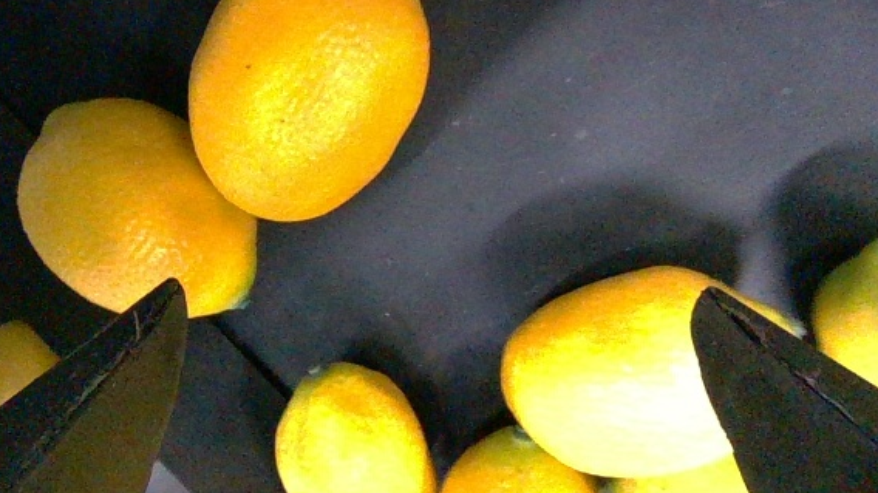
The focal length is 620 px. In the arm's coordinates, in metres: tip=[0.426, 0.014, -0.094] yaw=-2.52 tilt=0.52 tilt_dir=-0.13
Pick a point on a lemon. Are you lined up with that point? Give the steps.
Lemon: pixel (354, 469)
Spot straight below the gripper: (541, 182)
Gap right in the image ≈ -0.051 m
Gap up in the image ≈ -0.097 m
Image right, in the arm's axes = (cos(yaw), sin(yaw)) = (cos(-2.52), sin(-2.52)) = (-0.813, -0.582)
Image up, in the arm's axes = (-sin(yaw), cos(yaw)) = (0.582, -0.813)
Move = gap right * image right + gap up * image up = -0.051 * (-0.813, -0.582) + (-0.097) * (0.582, -0.813) = (-0.015, 0.109) m
Target = tip + move = (0.426, 0.014) + (-0.015, 0.109) = (0.411, 0.123) m
Distance to move = sqrt((-0.015)^2 + 0.109^2) = 0.110 m
Lined up (within 0.02 m)? 0.110 >= 0.02, so no
